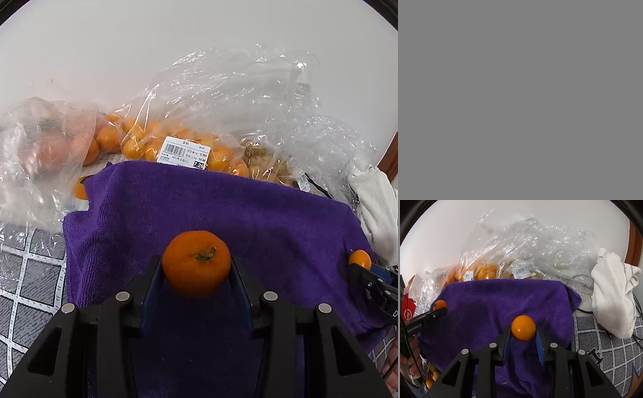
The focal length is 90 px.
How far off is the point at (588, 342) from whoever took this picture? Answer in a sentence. Measured from the camera, the point at (588, 342) is 11.6 centimeters away.
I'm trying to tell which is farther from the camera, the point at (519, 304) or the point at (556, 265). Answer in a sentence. Looking at the point at (519, 304) and the point at (556, 265), the one further back is the point at (556, 265).
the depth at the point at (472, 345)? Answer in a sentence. The point at (472, 345) lies at roughly 13.4 centimeters from the camera.
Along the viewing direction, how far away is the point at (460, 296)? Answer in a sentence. Seen from the camera, the point at (460, 296) lies at a depth of 21.5 centimeters.
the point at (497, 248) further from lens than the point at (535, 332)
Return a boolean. true
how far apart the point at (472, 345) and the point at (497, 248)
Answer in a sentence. Measured in 3D, the distance from the point at (472, 345) to the point at (497, 248) is 26.8 centimeters.
